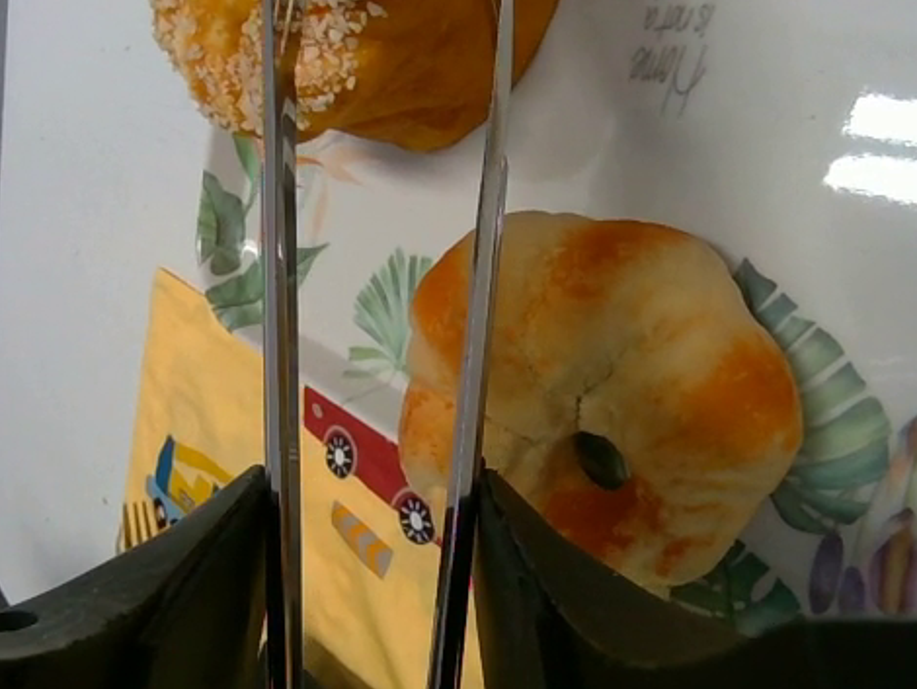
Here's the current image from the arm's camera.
Input: Which side of the muffin at 367,18 is the midpoint between the muffin at 367,18 and the bun at 621,389, right or left?
Output: right
Input: Cropping away the upper part of the picture bit by bit, which of the muffin at 367,18 or the bun at 621,389 is the last to remain?
Output: the bun
Input: Suppose the bun at 621,389 stays put and the gripper edges left from the camera's view. Does the gap between them shrink?
Output: no
Input: Sweeping a ruler's edge bottom-to-top across the picture, which object does it meet first, the bun at 621,389 or the muffin at 367,18?
Output: the bun
